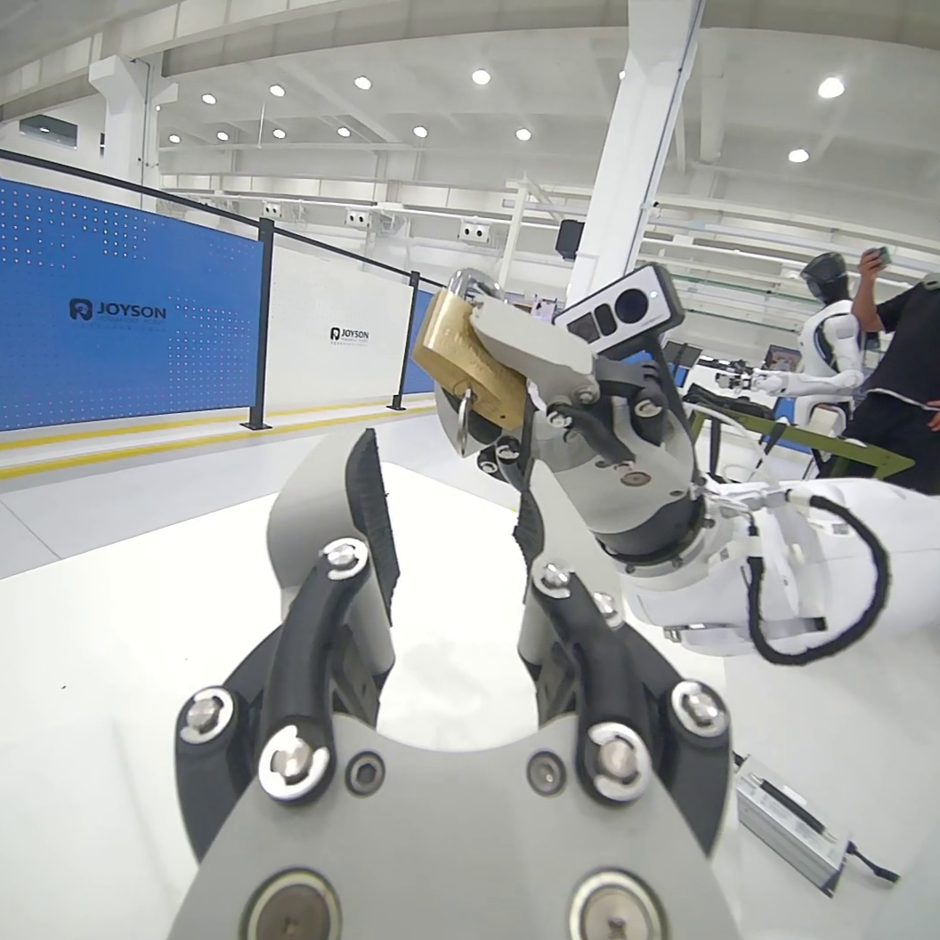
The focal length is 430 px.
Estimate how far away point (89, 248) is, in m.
1.585
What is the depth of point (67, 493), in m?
1.479
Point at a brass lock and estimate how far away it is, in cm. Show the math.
Pixel: (451, 353)
Edge pixels: (426, 314), (523, 411)
Apparent size = √((523 − 426)² + (411 − 314)²) = 137 px
Real size ≈ 4.7 cm
Depth = focal length × real size ÷ apparent size = 430 × 4.7 ÷ 137 = 14.8 cm
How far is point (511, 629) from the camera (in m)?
0.445
